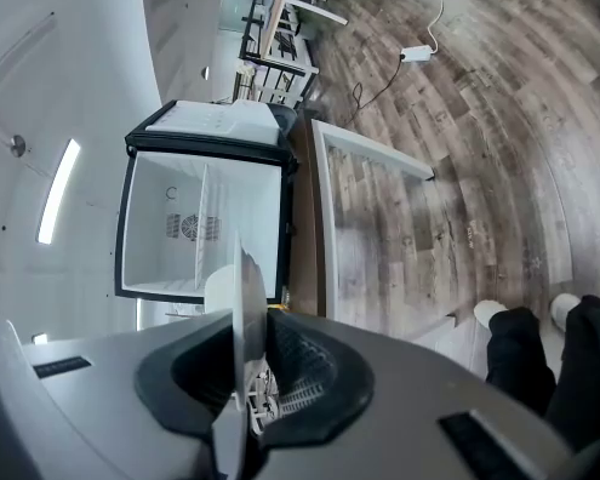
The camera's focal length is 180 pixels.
What distance is the surface at (213,175) from the camera at in feet? around 1.8 feet
Camera-to-surface at (361,196) range in feet? around 4.4 feet
Is the surface at (253,57) farther from the camera than the surface at (171,267)? Write 1 for yes and 0 for no. 1
